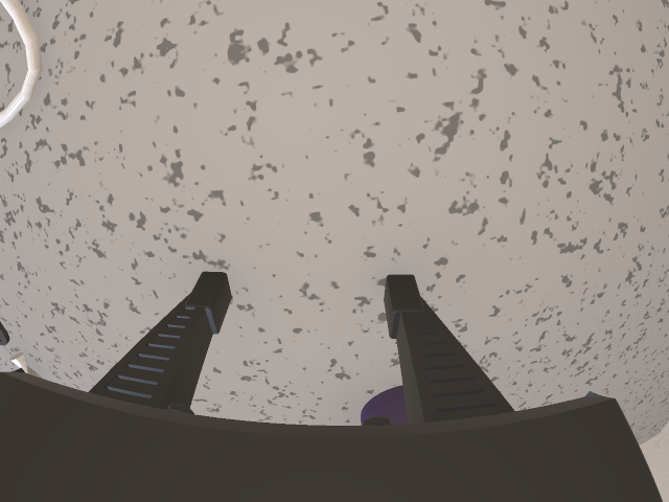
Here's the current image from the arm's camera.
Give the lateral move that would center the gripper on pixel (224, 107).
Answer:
21mm to the left.
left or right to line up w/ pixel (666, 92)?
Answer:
Right.
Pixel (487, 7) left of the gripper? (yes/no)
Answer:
No.
